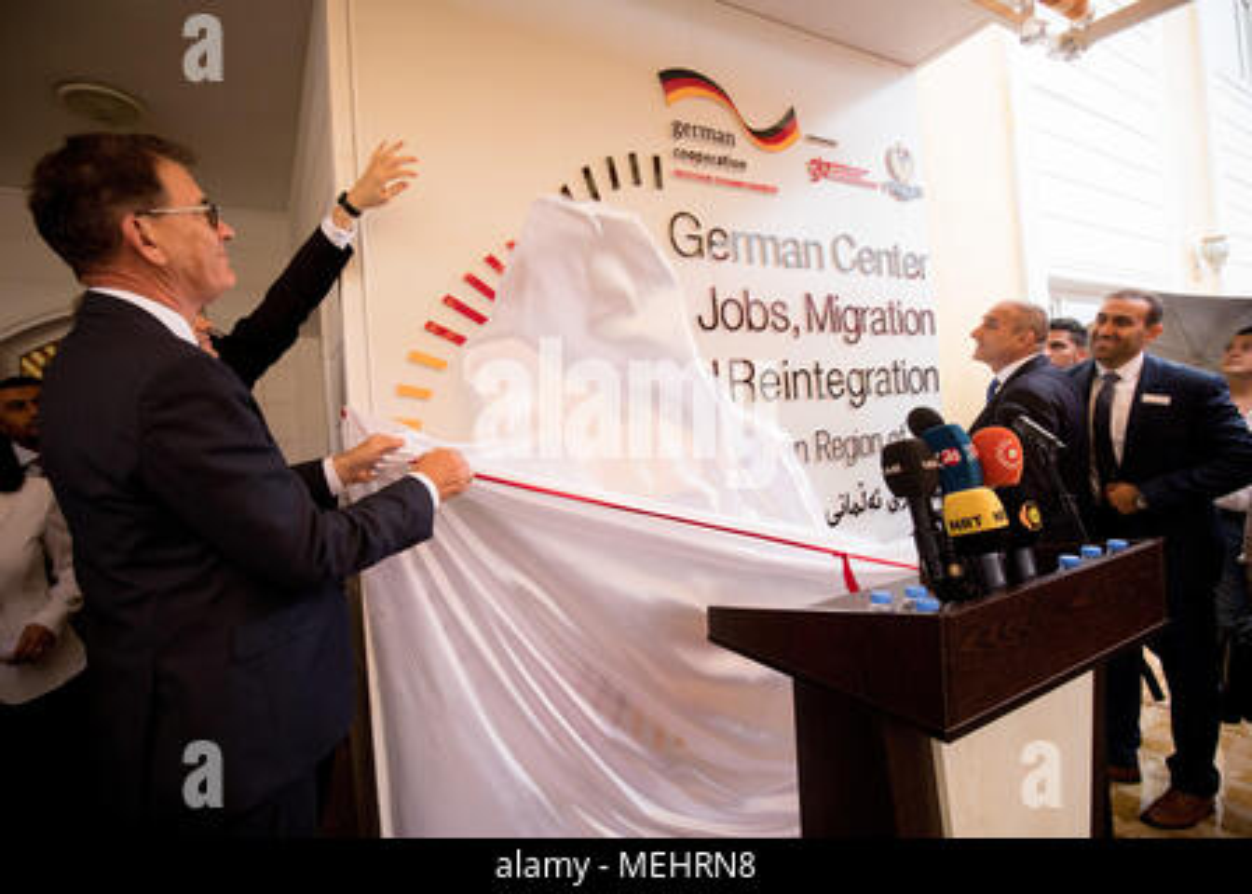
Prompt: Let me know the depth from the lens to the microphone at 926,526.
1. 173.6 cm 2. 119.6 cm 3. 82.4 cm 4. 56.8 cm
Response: 2

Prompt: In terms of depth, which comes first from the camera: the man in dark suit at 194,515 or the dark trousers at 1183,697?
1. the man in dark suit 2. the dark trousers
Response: 1

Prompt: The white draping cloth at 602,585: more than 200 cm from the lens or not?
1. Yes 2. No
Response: 2

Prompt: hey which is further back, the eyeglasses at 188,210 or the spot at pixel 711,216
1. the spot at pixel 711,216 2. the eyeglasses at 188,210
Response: 1

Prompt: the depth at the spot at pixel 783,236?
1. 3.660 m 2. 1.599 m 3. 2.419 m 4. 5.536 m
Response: 3

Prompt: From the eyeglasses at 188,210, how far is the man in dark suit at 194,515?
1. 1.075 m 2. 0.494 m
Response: 2

